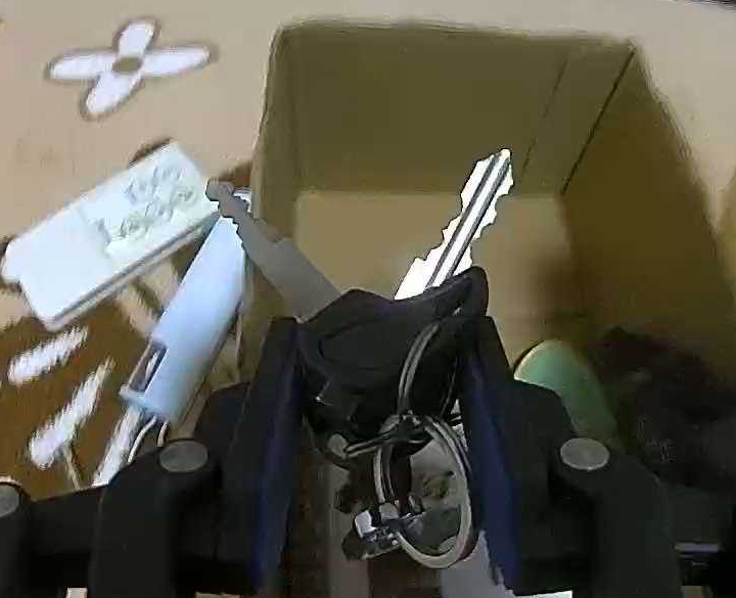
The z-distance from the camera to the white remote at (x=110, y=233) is 28.2 centimeters.
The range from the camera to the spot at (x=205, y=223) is 29.2 centimeters.
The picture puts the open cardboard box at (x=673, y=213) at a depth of 20.5 centimeters.
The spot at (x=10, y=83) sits 35.1 centimeters from the camera.
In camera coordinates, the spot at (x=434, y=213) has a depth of 30.7 centimeters.
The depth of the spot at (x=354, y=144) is 27.5 centimeters.
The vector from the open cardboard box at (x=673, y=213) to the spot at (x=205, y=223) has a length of 20.5 centimeters.
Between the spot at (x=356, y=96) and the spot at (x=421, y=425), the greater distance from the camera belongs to the spot at (x=356, y=96).
